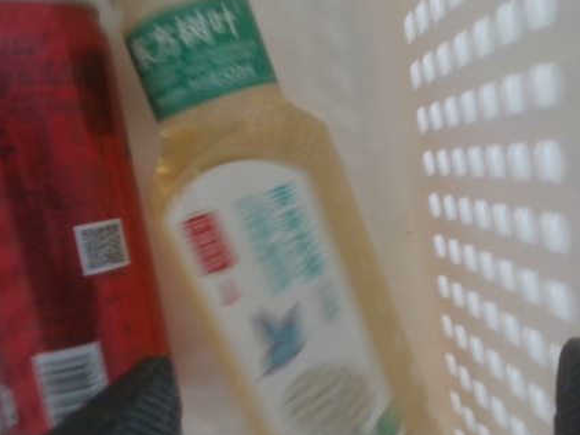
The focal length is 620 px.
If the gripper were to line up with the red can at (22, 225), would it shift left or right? Left.
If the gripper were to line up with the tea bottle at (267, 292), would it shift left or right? Left.
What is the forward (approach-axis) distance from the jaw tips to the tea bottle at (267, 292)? 0.058 m.
